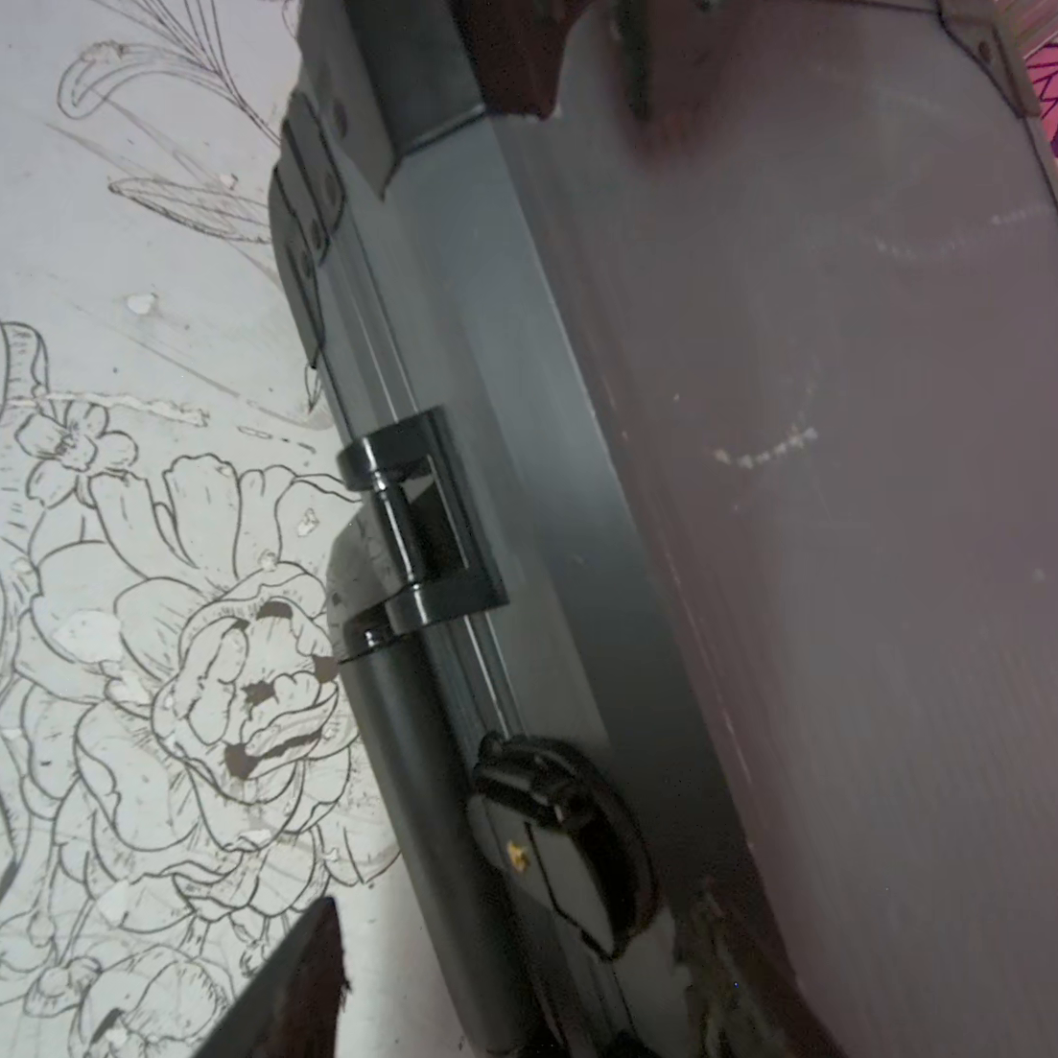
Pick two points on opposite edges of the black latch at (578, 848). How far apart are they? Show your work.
Actual span ≈ 4.4 cm
Edges: (479, 753), (651, 919)
Apparent span = √((651 − 479)² + (919 − 753)²) = 239 px
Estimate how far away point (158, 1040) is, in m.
0.143
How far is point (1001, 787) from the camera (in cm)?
13.2
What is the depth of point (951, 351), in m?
0.153
